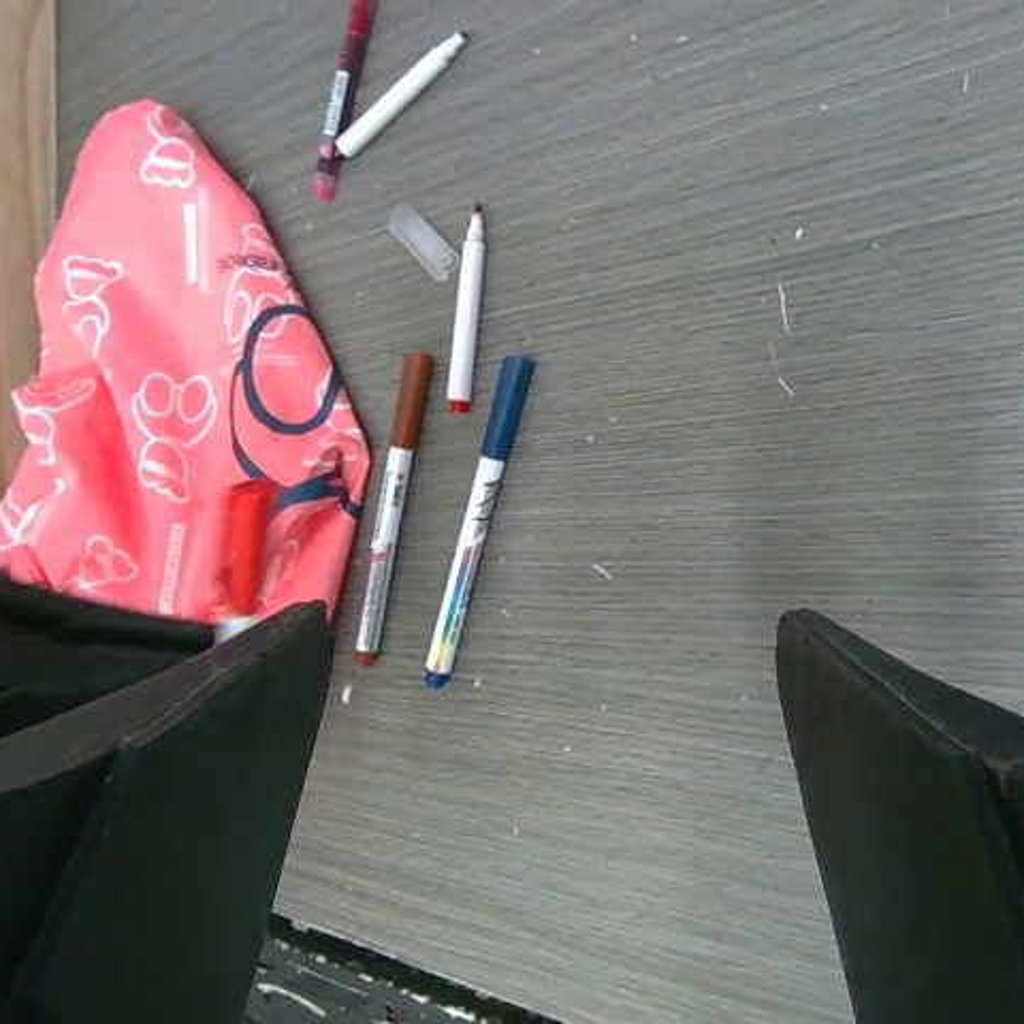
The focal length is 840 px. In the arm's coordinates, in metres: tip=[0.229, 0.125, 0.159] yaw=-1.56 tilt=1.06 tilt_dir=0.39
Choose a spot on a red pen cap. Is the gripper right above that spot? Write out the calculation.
Red pen cap: at (248, 500)
Spot straight below the gripper: (812, 602)
Gap right in the image: about -0.110 m
Gap up in the image: about 0.029 m
Image right, in the arm's axes = (cos(yaw), sin(yaw)) = (cos(-1.56), sin(-1.56)) = (0.011, -1.000)
Image up, in the arm's axes = (-sin(yaw), cos(yaw)) = (1.000, 0.011)
Move = gap right * image right + gap up * image up = -0.110 * (0.011, -1.000) + 0.029 * (1.000, 0.011) = (0.028, 0.110) m
Target = tip + move = (0.229, 0.125) + (0.028, 0.110) = (0.257, 0.235) m
Distance to move = sqrt(0.028^2 + 0.110^2) = 0.114 m
Lined up (within 0.02 m)? 0.114 >= 0.02, so no
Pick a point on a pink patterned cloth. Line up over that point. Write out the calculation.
Pink patterned cloth: at (186, 382)
Spot straight below the gripper: (812, 602)
Gap right in the image: about -0.294 m
Gap up in the image: about 0.105 m
Image right, in the arm's axes = (cos(yaw), sin(yaw)) = (cos(-1.56), sin(-1.56)) = (0.011, -1.000)
Image up, in the arm's axes = (-sin(yaw), cos(yaw)) = (1.000, 0.011)
Move = gap right * image right + gap up * image up = -0.294 * (0.011, -1.000) + 0.105 * (1.000, 0.011) = (0.102, 0.295) m
Target = tip + move = (0.229, 0.125) + (0.102, 0.295) = (0.331, 0.420) m
Distance to move = sqrt(0.102^2 + 0.295^2) = 0.312 m
Lined up to begin with (within 0.02 m)? 0.312 >= 0.02, so no
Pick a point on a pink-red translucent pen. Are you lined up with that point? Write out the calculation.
Pink-red translucent pen: at (344, 86)
Spot straight below the gripper: (812, 602)
Gap right in the image: about -0.209 m
Gap up in the image: about 0.240 m
Image right, in the arm's axes = (cos(yaw), sin(yaw)) = (cos(-1.56), sin(-1.56)) = (0.011, -1.000)
Image up, in the arm's axes = (-sin(yaw), cos(yaw)) = (1.000, 0.011)
Move = gap right * image right + gap up * image up = -0.209 * (0.011, -1.000) + 0.240 * (1.000, 0.011) = (0.238, 0.212) m
Target = tip + move = (0.229, 0.125) + (0.238, 0.212) = (0.467, 0.337) m
Distance to move = sqrt(0.238^2 + 0.212^2) = 0.319 m
Lined up (within 0.02 m)? 0.319 >= 0.02, so no
